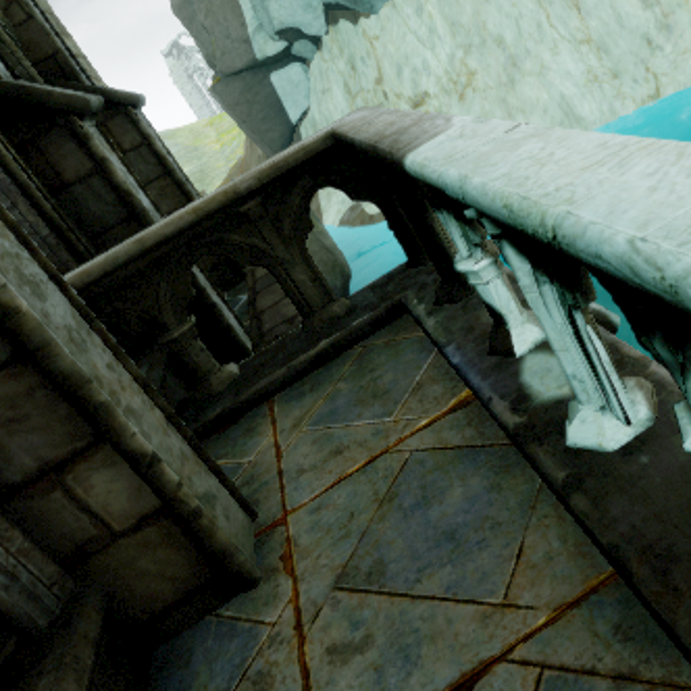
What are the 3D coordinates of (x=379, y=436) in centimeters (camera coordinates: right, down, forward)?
(22, 50, 388)

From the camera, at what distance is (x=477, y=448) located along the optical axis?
3.28 m

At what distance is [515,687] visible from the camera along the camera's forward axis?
2201mm

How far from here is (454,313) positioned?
4324mm

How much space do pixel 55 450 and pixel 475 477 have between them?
5.88ft

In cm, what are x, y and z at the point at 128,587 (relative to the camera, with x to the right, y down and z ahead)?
(-93, 107, 333)

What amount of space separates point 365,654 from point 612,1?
2764 centimetres

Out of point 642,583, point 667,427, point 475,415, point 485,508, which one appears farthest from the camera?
point 475,415

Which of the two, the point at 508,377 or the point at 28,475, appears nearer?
the point at 28,475

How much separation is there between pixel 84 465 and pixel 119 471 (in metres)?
0.14

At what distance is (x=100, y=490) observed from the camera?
3138mm

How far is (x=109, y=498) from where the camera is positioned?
316 cm

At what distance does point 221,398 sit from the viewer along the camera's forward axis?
530cm

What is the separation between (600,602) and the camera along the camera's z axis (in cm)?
224

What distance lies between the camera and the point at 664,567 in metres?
2.05

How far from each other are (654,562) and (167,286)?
4.04m

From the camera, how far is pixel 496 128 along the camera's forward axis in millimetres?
2352

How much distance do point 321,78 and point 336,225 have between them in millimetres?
7114

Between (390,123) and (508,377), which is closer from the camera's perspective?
(508,377)

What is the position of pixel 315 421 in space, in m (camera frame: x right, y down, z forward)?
(-0.16, 0.47, 4.46)

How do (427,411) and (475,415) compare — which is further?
(427,411)

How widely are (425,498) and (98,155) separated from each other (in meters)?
4.03

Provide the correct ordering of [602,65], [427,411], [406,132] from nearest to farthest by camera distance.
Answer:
[406,132] → [427,411] → [602,65]
